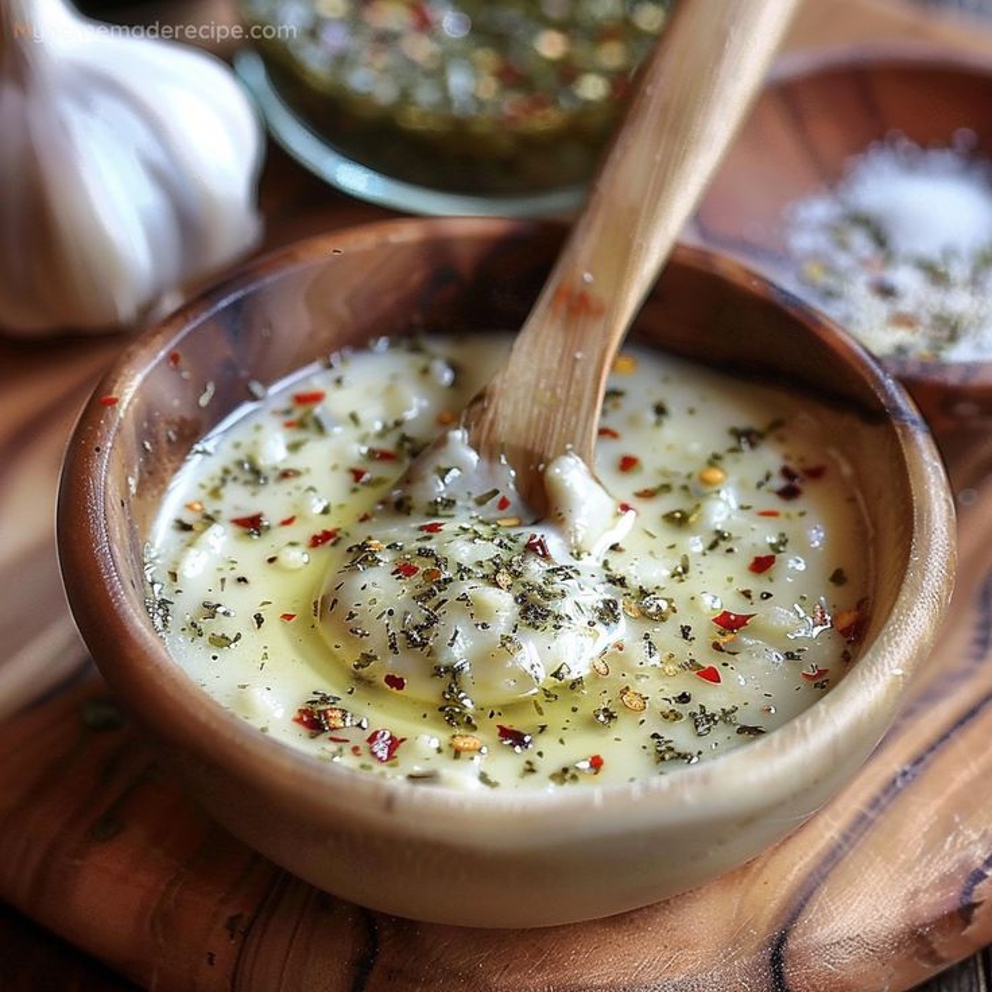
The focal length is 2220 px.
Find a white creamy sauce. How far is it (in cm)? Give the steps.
Location: (504, 589)
Edge pixels: (148, 568), (865, 573)
Size in pixels = sqrt((865 - 148)^2 + (573 - 568)^2) = 717 px
Real size: about 9.9 cm
Distance = focal length * real size / size in pixels = 2220 * 9.9 / 717 = 30.7 cm
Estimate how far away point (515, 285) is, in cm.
34.9
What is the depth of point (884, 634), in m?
0.279
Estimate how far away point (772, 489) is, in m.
0.327
